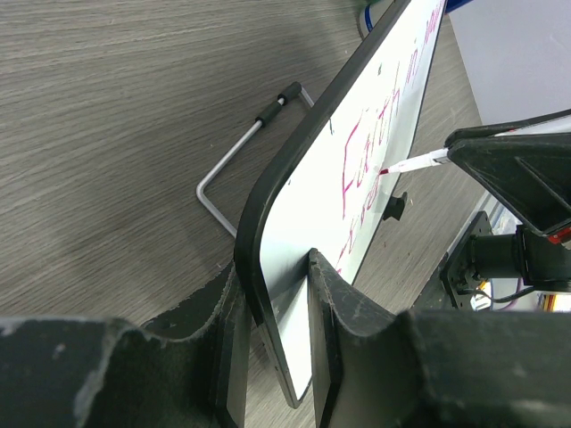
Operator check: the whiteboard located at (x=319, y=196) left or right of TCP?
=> right
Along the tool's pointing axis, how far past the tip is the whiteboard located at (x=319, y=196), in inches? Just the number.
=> 0.4
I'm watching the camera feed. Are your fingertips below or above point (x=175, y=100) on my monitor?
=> below
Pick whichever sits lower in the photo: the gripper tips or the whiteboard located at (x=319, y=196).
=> the gripper tips
